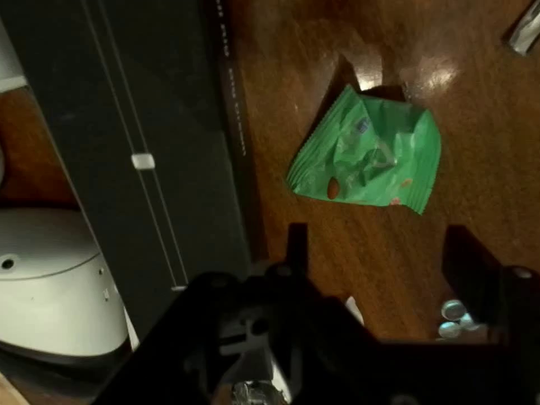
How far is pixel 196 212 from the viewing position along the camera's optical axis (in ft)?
0.733

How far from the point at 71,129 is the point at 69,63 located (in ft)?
0.105

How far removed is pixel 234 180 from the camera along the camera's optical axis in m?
0.214

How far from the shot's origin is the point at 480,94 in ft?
0.778

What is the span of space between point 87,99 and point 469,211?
0.247 metres

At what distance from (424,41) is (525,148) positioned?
0.099 meters

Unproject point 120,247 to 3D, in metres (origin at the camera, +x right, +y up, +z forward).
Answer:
(-0.085, -0.026, 0.243)

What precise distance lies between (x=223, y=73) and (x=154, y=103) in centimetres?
3.4

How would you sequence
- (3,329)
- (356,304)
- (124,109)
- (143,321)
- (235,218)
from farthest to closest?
(356,304) → (143,321) → (3,329) → (235,218) → (124,109)

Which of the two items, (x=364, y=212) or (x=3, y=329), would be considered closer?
(x=3, y=329)

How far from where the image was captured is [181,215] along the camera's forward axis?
0.740 feet

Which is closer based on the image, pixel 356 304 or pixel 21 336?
pixel 21 336

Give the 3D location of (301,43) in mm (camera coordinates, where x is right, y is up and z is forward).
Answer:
(18, 90, 233)

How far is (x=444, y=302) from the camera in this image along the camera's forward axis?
0.333 meters

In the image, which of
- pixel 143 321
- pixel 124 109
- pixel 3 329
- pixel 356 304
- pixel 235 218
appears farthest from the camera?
pixel 356 304

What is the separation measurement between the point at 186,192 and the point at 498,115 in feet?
0.625

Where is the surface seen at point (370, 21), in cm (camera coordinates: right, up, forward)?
(5.5, 9.9, 22.2)

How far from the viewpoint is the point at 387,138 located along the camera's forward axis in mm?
227

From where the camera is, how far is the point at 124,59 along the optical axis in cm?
18.3

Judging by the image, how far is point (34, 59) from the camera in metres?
0.187

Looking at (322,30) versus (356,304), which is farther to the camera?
(356,304)

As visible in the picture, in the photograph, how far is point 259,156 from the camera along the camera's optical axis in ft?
0.903

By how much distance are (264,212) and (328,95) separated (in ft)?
0.317
